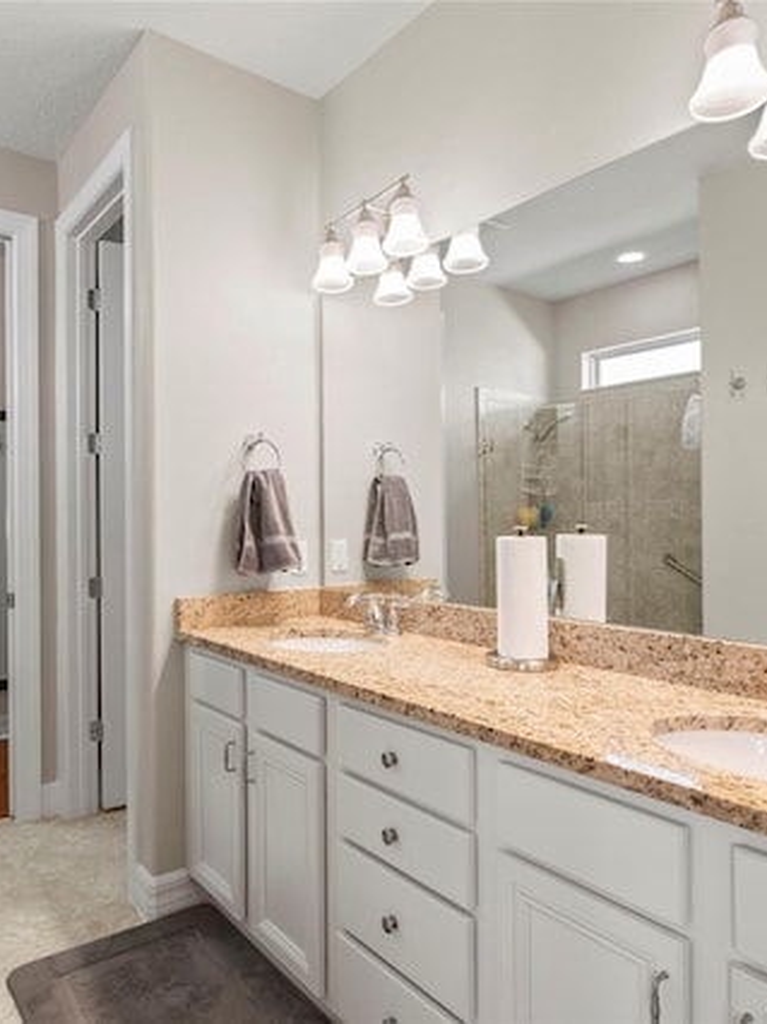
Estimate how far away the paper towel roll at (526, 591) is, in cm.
173.9
